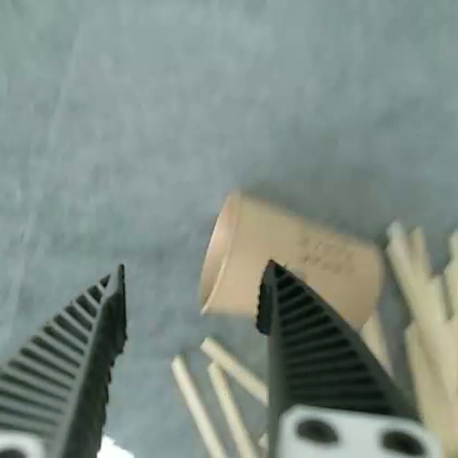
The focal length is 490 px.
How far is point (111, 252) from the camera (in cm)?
33.1
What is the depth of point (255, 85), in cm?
35.8
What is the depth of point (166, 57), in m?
0.37
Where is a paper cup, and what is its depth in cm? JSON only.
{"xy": [255, 231], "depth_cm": 26.1}
